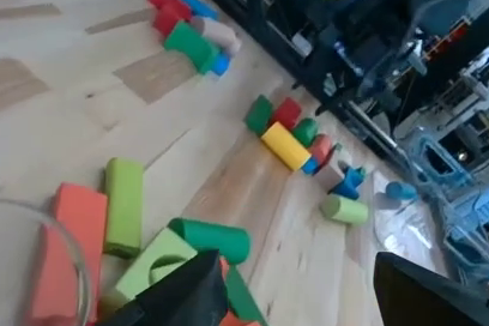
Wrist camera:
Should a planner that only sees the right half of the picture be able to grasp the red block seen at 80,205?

no

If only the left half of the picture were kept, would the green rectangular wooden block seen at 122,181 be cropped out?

no

